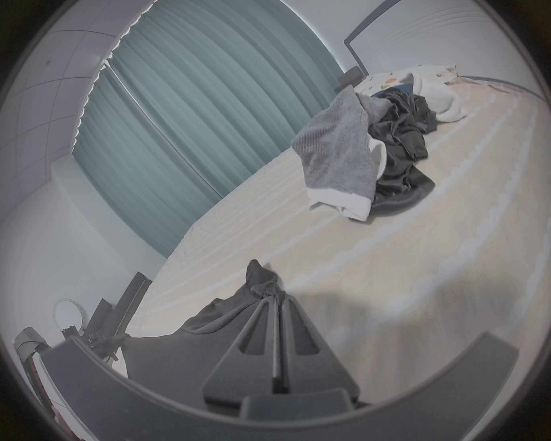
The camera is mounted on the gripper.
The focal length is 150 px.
Q1. If I drew a straight line from the spot at pixel (216, 91) to the spot at pixel (396, 263), how long would it be, in m? Round it.
A1. approx. 1.63 meters

Q2. If I drew a straight line from the spot at pixel (392, 293) to the spot at pixel (313, 221), how long would it be, in m? Round it.
A2. approx. 0.16 meters

Q3. If I drew a straight line from the spot at pixel (335, 176) to the spot at pixel (400, 221), how long would it be, in m? Round it.
A3. approx. 0.11 meters

Q4. Note to self: check how much farther the spot at pixel (216, 91) is from the camera than the spot at pixel (379, 251). Use m. Round it.
A4. approx. 0.88 meters

Q5. Depth of the spot at pixel (400, 221) from the viewer, in m? Round it.
A5. approx. 0.14 meters

Q6. Please report the distance between the lens and the spot at pixel (335, 176). Use m. Round it.
A6. approx. 0.21 meters

Q7. How far does the spot at pixel (396, 263) lie from the point of view of this shot, in m? Round it.
A7. approx. 0.12 meters

Q8. For my depth test, please say which of the spot at pixel (313, 221) and the spot at pixel (392, 293) is the farther object.
A8. the spot at pixel (313, 221)

